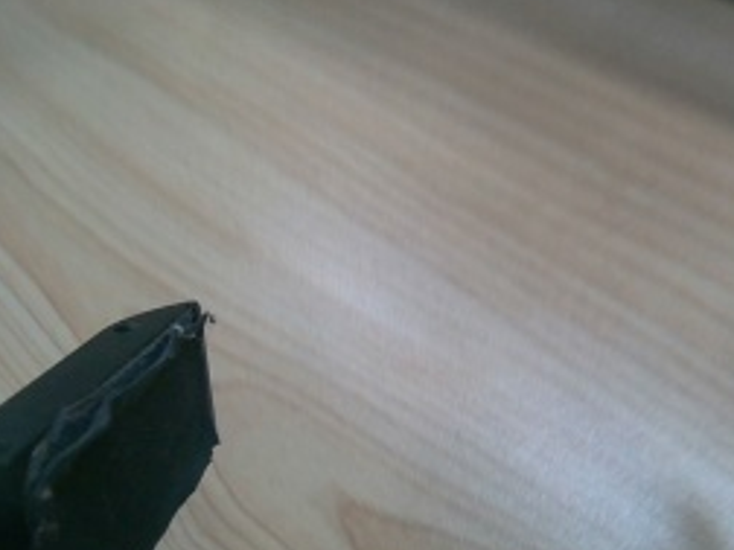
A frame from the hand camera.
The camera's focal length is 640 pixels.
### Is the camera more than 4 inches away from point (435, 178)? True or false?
True

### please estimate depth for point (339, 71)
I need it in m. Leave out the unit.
0.209

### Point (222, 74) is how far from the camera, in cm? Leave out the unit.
21.8

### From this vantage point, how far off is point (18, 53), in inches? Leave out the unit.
9.5

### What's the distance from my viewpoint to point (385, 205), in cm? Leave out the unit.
17.4

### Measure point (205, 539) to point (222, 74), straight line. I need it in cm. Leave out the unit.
14.7

